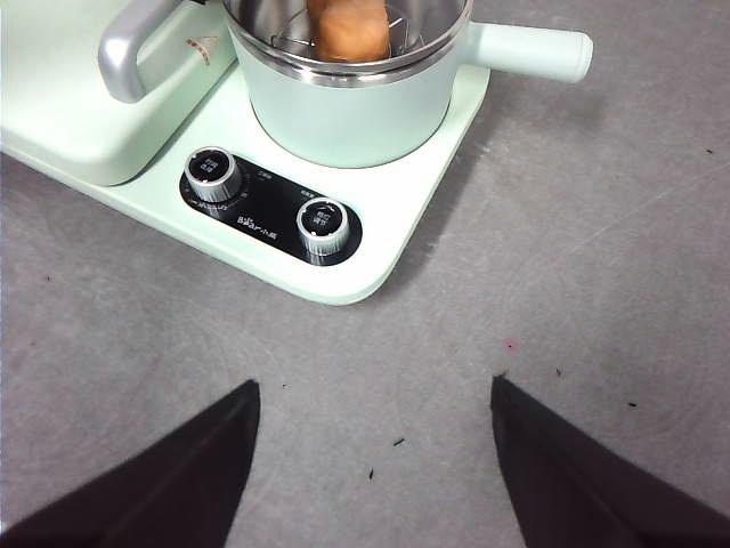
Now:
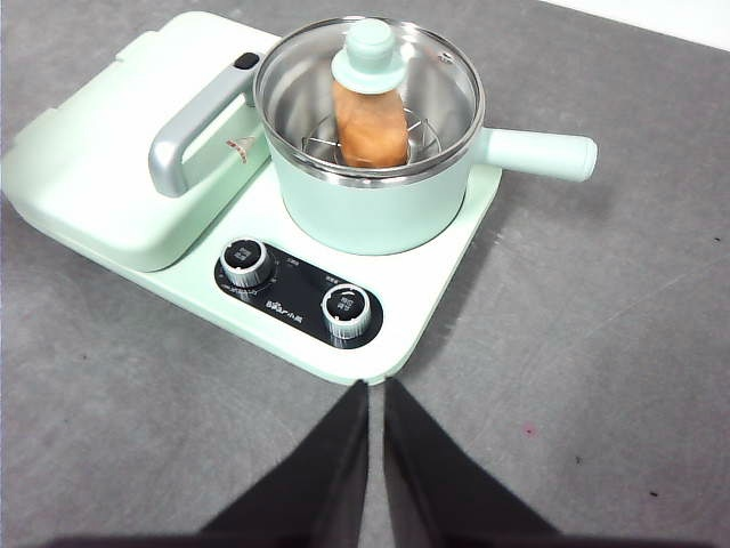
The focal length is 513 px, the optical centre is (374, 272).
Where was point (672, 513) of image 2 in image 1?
[649, 422]
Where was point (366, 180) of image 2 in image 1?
[343, 78]
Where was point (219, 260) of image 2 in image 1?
[184, 173]
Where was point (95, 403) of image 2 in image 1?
[62, 326]
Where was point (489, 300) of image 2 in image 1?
[473, 217]
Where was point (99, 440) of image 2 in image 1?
[70, 362]
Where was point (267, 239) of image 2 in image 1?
[235, 150]
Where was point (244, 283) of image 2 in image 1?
[212, 198]
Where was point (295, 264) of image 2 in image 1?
[268, 177]
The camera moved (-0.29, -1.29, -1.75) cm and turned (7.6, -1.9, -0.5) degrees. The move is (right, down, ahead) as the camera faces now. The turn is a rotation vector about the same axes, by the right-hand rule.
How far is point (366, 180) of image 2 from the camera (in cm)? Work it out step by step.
Same point in image 1: (343, 78)
Lens distortion: small
Corrected for the turn = (343, 78) rotated by (-7.6, 1.9, 0.5) degrees = (362, 153)
Shift in y = 153 - 180 = -27 px
Pixels from centre = 153 - 272 = -119 px
Depth = (focal length * move down - pixels from centre * move ahead) / shift = (513 * (-1.29) - (-119) * (-1.75)) / (-27) = (-661.77 - 208.25) / (-27) = -870.02 / (-27) = 32.2 cm
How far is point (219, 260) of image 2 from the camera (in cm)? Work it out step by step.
Same point in image 1: (184, 173)
Lens distortion: small
Corrected for the turn = (184, 173) rotated by (-7.6, 1.9, 0.5) degrees = (207, 241)
Shift in y = 241 - 260 = -19 px
Pixels from centre = 241 - 272 = -31 px
Depth = (focal length * move down - pixels from centre * move ahead) / shift = (513 * (-1.29) - (-31) * (-1.75)) / (-19) = (-661.77 - 54.25) / (-19) = -716.02 / (-19) = 37.7 cm
